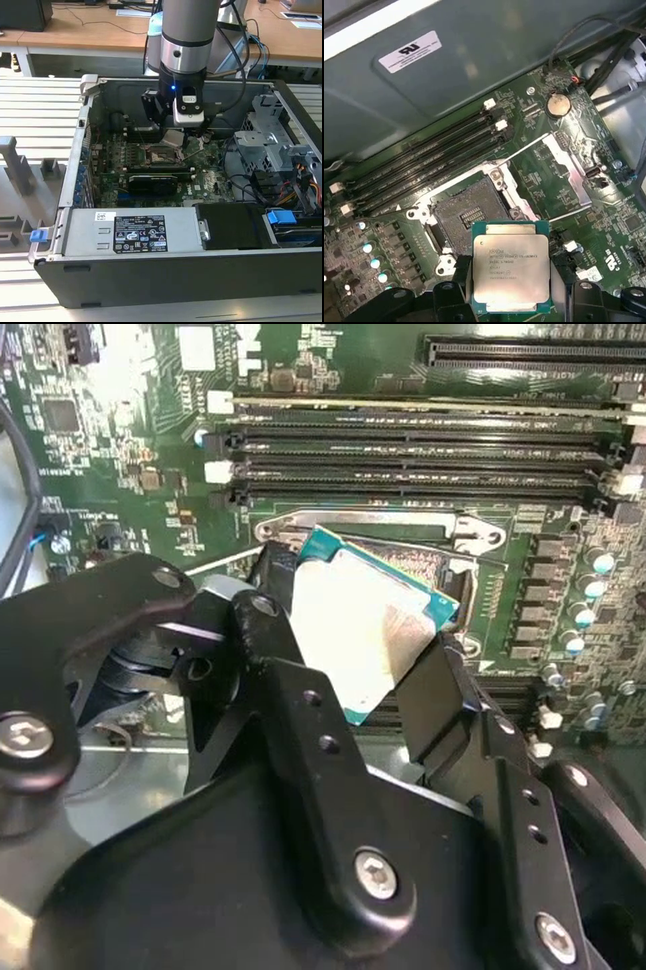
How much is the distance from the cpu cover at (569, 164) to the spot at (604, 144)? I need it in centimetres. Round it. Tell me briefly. ~4 cm
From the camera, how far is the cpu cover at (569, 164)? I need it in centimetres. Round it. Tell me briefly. Depth: 23 cm.
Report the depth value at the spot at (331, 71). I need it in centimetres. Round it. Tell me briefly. 12 cm, roughly.
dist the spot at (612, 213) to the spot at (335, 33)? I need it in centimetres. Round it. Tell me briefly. Somewhere around 23 cm.
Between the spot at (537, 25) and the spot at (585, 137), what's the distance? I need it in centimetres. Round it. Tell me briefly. It's about 11 cm.
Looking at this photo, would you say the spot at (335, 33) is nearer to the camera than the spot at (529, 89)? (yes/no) yes
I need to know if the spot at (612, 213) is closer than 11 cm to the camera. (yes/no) no
